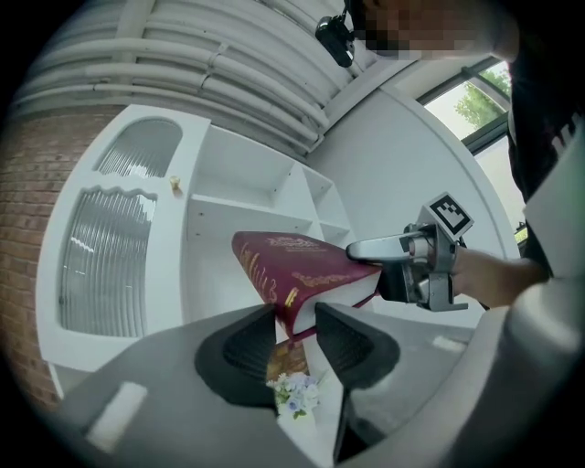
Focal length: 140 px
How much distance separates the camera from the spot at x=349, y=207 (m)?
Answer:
1.030
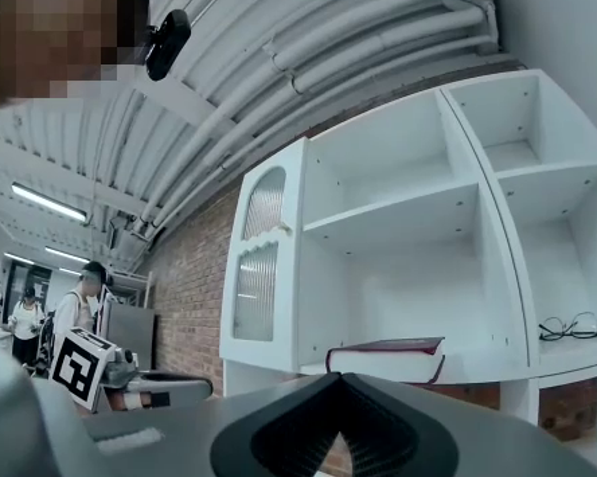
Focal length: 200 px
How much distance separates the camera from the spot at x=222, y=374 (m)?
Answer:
0.991
